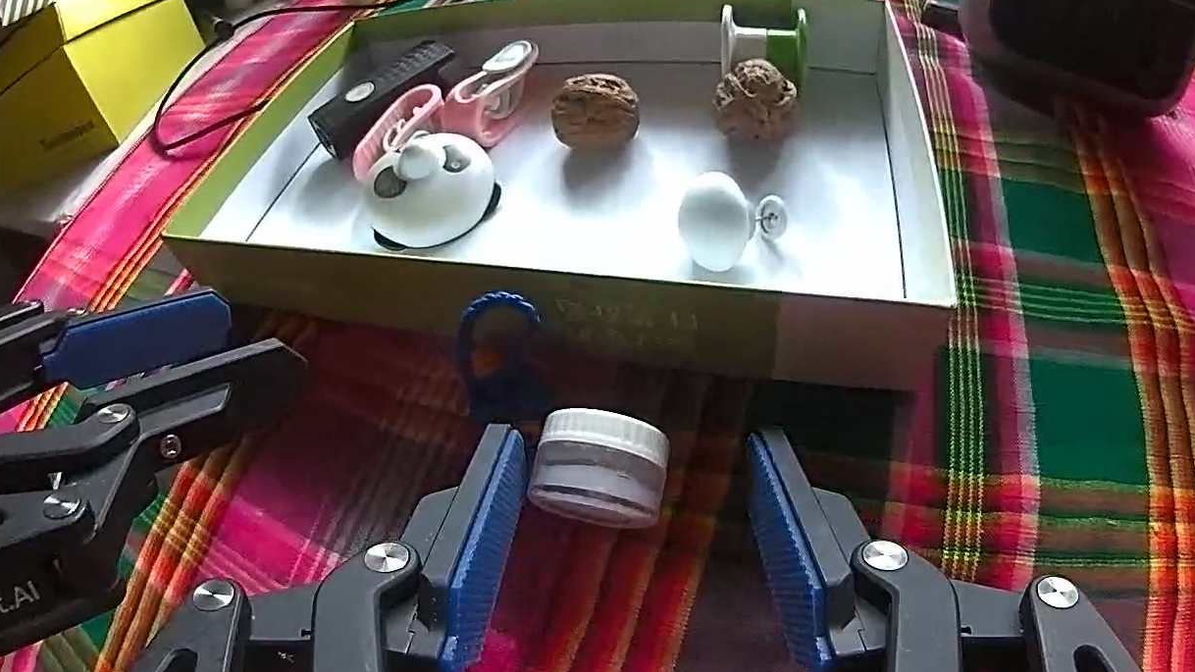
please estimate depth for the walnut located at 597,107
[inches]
7.5 in
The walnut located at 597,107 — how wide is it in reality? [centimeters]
2.9 cm
